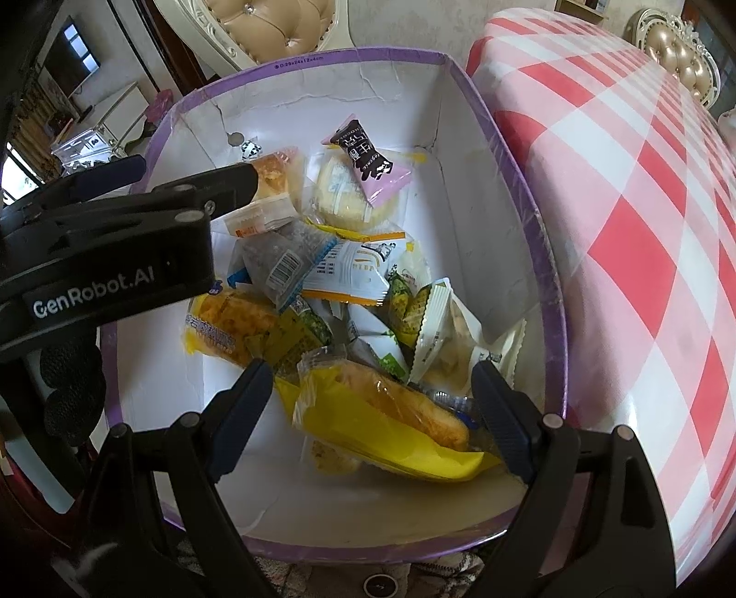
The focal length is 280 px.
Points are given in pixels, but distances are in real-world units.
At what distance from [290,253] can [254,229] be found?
1.25 inches

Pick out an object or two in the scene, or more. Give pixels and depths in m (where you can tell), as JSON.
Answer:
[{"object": "big yellow packet", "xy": [395, 422]}, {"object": "pink chocolate wrapper", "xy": [370, 161], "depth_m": 0.195}]

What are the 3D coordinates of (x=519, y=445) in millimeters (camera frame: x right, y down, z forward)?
(44, 46, 66)

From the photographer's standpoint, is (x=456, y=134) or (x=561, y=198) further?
(x=456, y=134)

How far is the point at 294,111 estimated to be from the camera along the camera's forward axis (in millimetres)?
206

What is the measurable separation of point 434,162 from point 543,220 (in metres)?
0.158

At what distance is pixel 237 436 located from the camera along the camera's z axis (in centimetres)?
7.5

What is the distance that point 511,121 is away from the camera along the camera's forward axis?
0.134m

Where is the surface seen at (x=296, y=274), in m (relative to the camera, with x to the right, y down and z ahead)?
(-0.051, -0.010, 0.191)

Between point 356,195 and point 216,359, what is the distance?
0.572 feet

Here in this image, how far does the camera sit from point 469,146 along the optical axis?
0.171 metres

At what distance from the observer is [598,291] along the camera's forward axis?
92mm

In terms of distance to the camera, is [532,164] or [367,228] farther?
[367,228]

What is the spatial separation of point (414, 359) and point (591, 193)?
141mm

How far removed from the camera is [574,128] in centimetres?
12.7

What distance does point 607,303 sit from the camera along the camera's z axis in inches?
3.52

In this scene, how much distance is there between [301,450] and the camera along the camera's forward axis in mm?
184

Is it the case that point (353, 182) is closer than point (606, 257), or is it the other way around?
point (606, 257)
